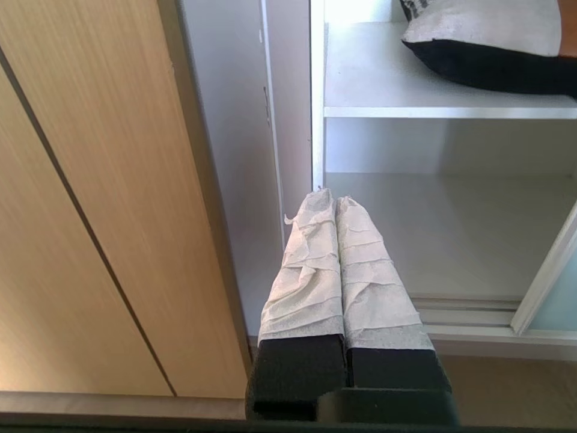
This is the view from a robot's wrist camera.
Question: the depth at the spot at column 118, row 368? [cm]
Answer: 75.4

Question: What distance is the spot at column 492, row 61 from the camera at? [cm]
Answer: 58.3

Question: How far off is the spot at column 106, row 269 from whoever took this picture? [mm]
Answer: 555

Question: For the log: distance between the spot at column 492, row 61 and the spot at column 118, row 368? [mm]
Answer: 842

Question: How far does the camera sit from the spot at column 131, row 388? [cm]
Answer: 81.3

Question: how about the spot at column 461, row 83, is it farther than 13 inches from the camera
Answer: Yes.

